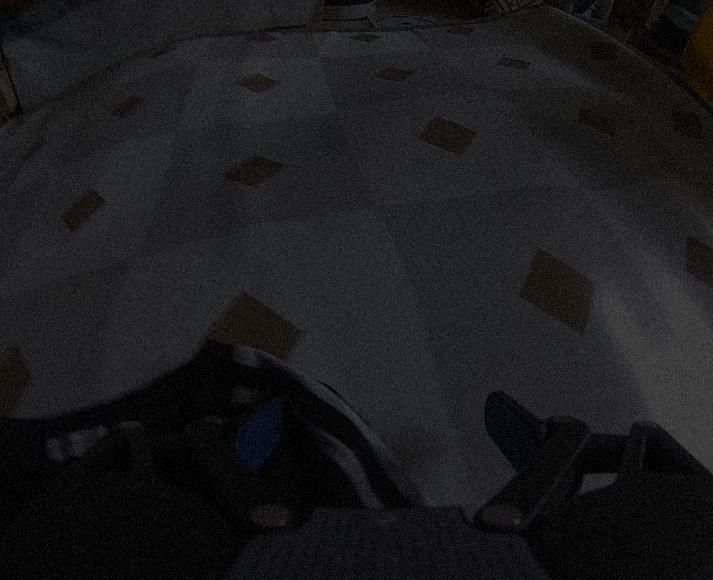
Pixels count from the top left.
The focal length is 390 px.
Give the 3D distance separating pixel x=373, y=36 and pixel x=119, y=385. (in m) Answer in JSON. {"answer_m": 0.644}
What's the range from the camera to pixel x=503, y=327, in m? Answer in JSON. {"answer_m": 0.192}
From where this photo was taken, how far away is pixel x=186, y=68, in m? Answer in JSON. {"answer_m": 0.455}
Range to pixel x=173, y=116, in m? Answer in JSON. {"answer_m": 0.381}
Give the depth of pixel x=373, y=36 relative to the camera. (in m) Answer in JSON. {"answer_m": 0.574}
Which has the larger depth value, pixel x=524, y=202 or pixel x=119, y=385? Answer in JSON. {"answer": "pixel x=524, y=202"}
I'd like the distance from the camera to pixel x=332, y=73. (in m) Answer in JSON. {"answer_m": 0.462}
